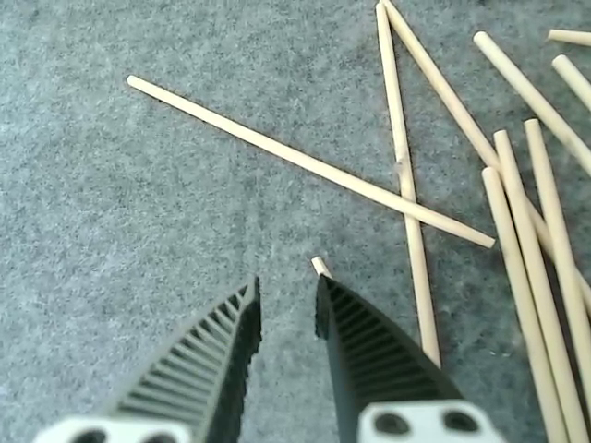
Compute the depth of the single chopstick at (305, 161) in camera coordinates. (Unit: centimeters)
Approximately 18.6 cm.

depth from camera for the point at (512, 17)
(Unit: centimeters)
Looks like 18.6 cm.

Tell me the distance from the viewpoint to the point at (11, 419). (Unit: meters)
0.193 m.

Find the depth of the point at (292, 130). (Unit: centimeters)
Around 19.5 cm.

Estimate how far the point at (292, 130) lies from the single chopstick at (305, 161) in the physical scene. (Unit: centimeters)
I get 1.9 cm.

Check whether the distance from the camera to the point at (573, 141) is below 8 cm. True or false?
false

